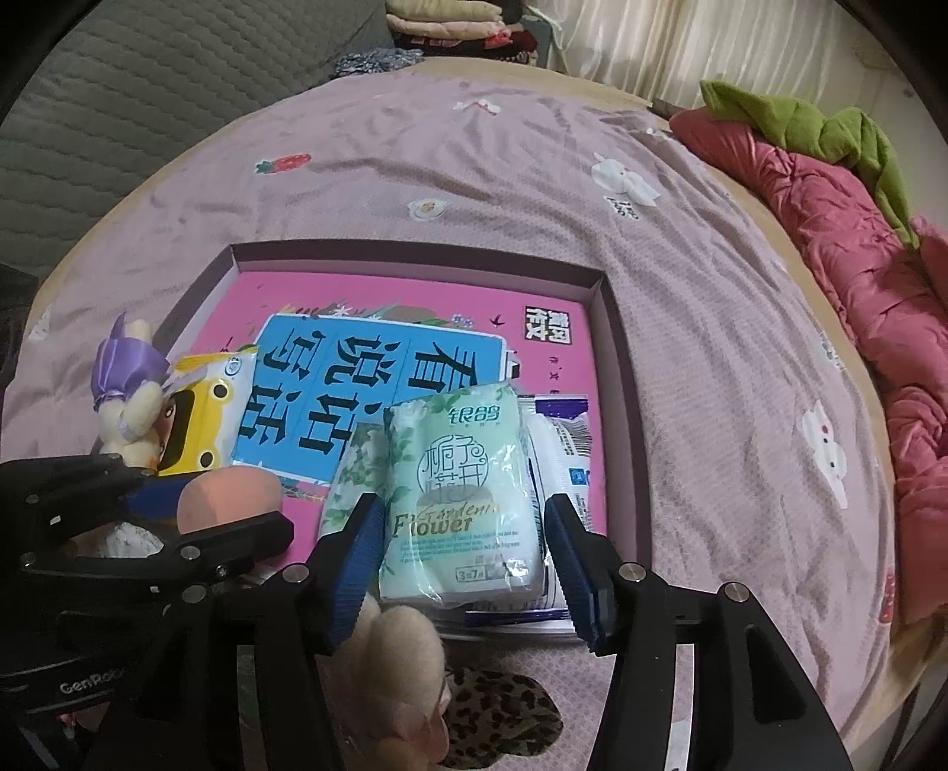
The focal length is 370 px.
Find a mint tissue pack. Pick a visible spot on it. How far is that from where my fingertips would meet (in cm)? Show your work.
Where the fingertips would meet: pixel (470, 507), depth ≈ 12.9 cm
Mint tissue pack: pixel (462, 525), depth ≈ 10.8 cm
Forward = object depth - fingertip depth = 10.8 - 12.9 = -2.1 cm
Right of the fingertips ≈ -0.3 cm
Down from the fingertips ≈ 0.0 cm
Straight-line distance = sqrt(forward^2 + right^2 + down^2) = sqrt((-2.1)^2 + (-0.3)^2 + 0.0^2) = 2.1 cm
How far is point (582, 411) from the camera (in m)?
0.193
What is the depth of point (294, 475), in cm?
16.9
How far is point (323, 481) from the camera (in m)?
0.169
